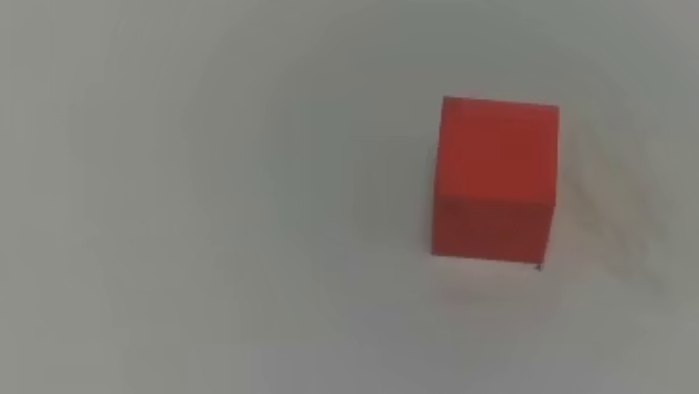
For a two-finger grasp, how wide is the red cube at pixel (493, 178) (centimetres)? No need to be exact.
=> 4
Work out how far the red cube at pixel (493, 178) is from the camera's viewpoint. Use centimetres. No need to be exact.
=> 35
